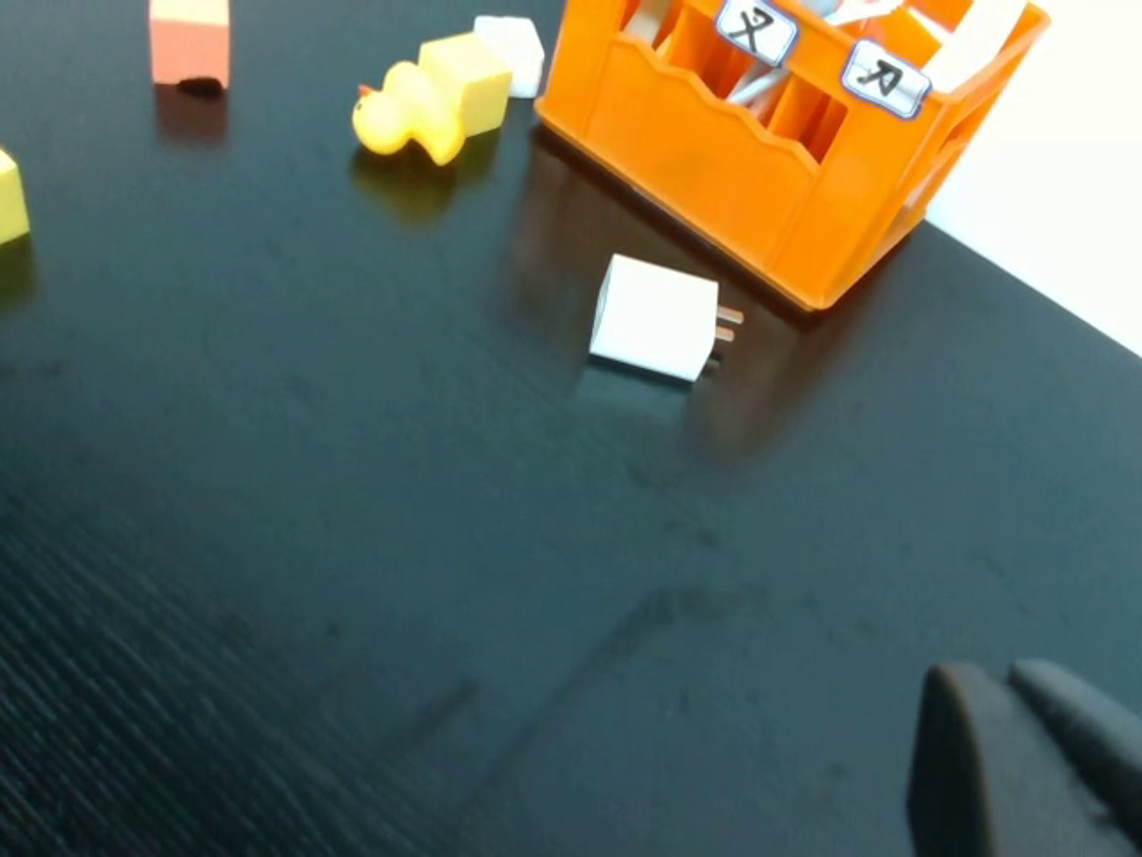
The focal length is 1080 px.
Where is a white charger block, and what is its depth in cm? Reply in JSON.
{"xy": [655, 313], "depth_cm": 49.4}
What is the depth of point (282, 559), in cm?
40.0
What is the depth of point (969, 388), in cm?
56.3
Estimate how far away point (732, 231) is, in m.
0.57
